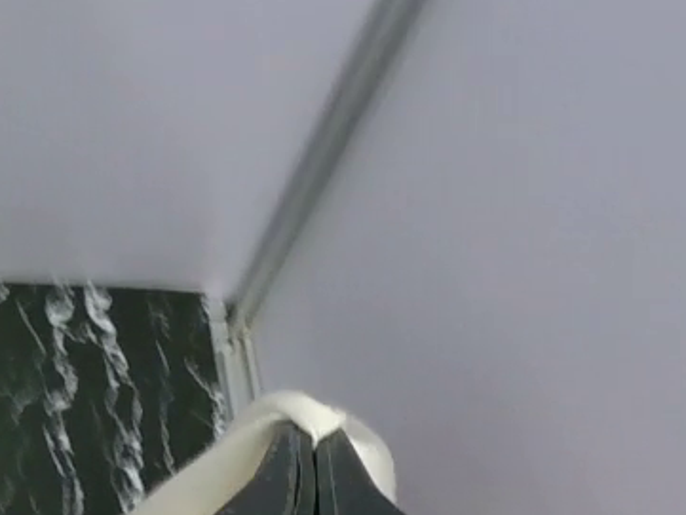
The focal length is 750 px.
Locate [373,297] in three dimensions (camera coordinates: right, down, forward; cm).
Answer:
(2.5, 3.4, 61.5)

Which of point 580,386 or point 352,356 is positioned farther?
point 352,356

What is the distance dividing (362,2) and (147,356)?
0.408 meters

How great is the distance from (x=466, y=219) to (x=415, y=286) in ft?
0.244

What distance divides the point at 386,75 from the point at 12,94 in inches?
11.50

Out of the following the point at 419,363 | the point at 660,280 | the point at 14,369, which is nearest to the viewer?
the point at 660,280

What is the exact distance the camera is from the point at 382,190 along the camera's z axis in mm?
613

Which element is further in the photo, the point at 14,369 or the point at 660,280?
the point at 14,369

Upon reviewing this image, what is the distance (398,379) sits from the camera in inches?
22.56

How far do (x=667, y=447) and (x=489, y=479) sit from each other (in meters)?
0.140

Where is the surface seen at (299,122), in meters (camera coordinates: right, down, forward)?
(-0.039, -0.117, 0.670)

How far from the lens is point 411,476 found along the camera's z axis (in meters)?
0.547

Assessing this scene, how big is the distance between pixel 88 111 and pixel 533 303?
387 millimetres

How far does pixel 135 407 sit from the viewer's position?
0.723 m

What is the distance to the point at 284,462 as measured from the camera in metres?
0.110

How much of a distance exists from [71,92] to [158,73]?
70 millimetres

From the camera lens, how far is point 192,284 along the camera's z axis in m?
0.830

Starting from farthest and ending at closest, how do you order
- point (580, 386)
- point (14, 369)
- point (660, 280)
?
point (14, 369) → point (580, 386) → point (660, 280)

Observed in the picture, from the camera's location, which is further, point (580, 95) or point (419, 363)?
point (419, 363)

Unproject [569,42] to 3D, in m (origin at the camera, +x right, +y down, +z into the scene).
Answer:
(0.128, -0.120, 0.438)

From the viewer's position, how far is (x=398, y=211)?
590mm

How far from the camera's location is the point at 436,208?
0.544 meters

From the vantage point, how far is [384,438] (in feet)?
1.918
